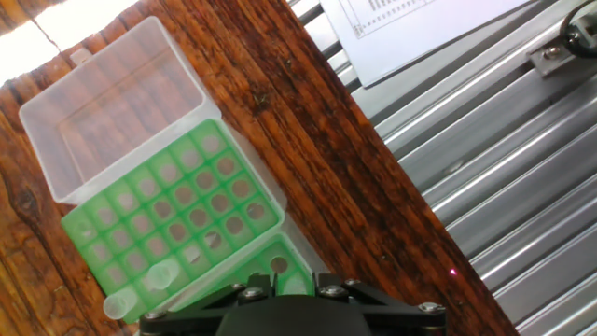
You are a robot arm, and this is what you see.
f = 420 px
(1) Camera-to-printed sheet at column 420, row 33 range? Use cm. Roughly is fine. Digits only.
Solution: 41
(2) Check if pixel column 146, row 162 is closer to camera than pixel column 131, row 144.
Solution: yes
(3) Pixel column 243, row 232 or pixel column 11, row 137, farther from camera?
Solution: pixel column 11, row 137
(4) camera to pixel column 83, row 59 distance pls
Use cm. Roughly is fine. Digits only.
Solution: 41
